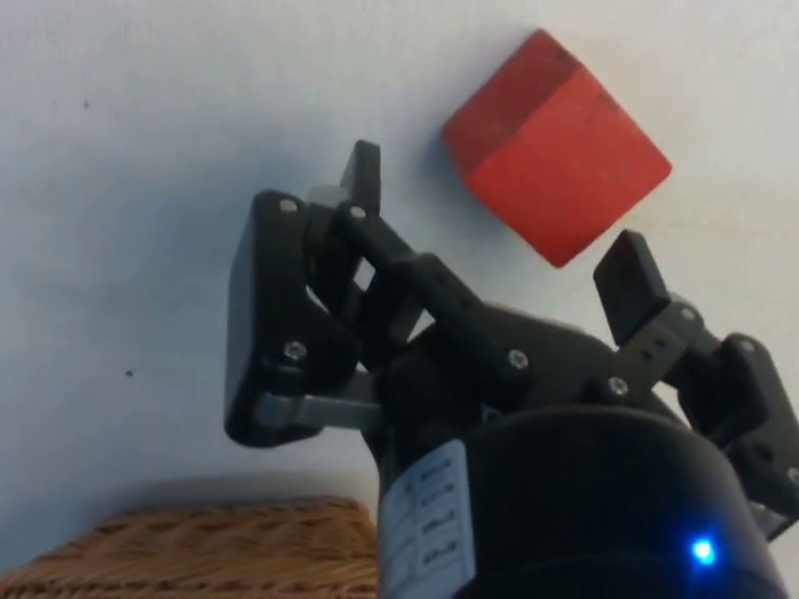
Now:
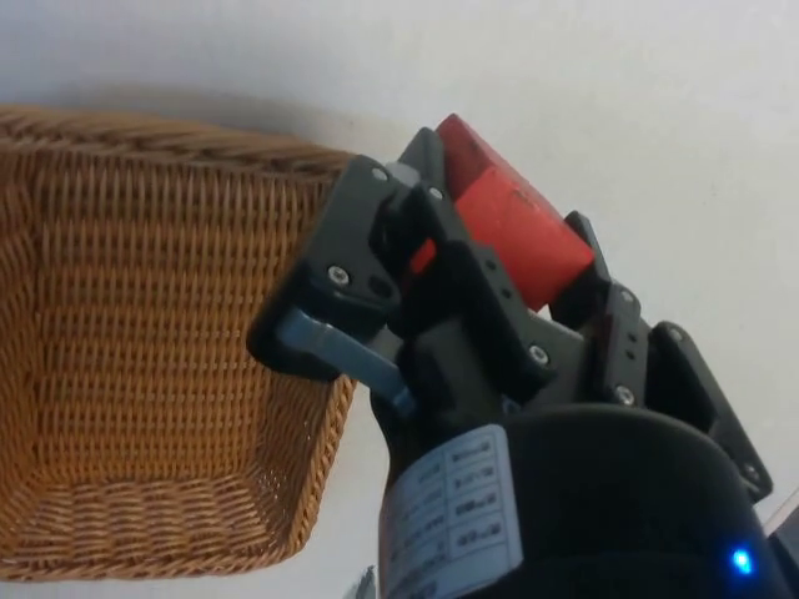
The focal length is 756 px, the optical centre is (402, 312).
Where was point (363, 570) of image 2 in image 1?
out of view
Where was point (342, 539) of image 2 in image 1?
out of view
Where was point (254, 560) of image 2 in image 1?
out of view
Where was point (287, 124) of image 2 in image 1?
[325, 488]
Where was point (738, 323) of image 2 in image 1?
out of view
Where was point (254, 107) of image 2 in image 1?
[291, 481]
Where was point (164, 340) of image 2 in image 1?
out of view
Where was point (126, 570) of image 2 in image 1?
out of view
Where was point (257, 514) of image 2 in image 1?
out of view
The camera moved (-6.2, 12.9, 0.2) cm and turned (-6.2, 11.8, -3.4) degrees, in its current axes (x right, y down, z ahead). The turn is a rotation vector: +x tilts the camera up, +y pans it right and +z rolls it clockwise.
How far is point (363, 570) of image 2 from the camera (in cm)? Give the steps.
Same point in image 1: out of view, so can't triangulate
Depth: about 63.4 cm
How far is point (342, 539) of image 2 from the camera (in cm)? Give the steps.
Same point in image 1: out of view, so can't triangulate
Depth: about 59.6 cm
